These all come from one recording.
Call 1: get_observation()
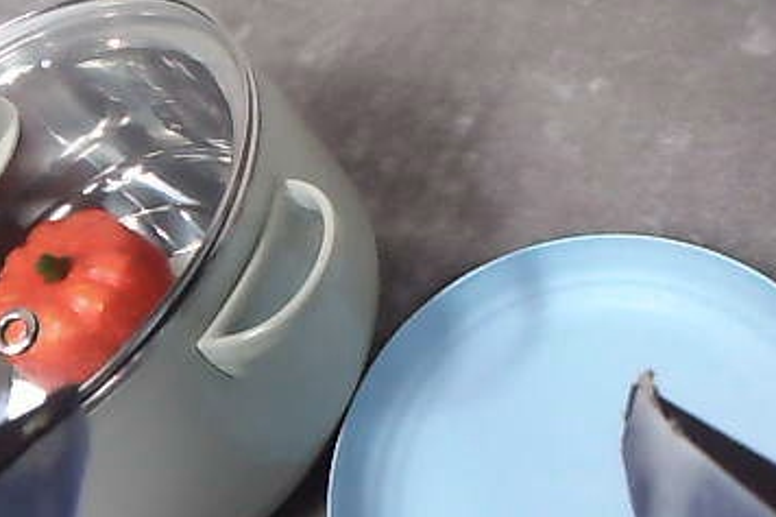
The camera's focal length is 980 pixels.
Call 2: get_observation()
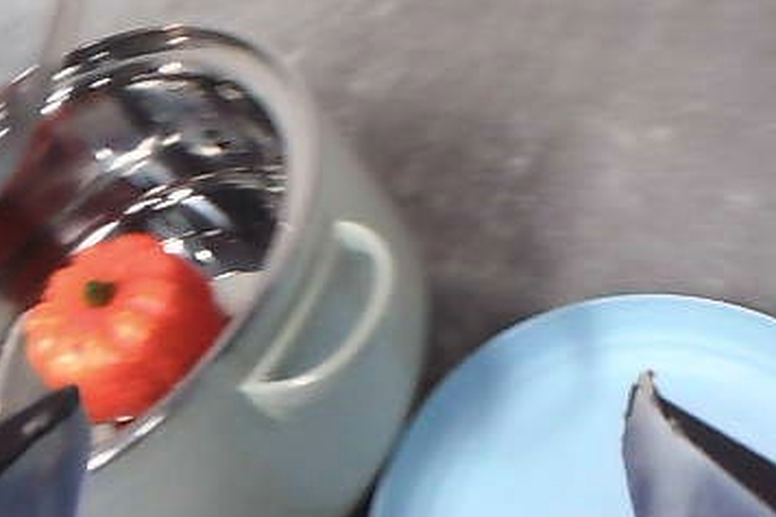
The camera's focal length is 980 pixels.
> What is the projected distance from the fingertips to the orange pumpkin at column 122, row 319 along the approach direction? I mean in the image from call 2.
23.2 centimeters.
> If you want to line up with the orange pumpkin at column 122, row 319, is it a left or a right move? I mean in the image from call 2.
Left.
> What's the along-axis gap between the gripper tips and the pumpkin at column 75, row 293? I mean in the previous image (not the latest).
24.3 centimeters.
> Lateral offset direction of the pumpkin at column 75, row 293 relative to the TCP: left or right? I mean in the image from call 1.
Left.
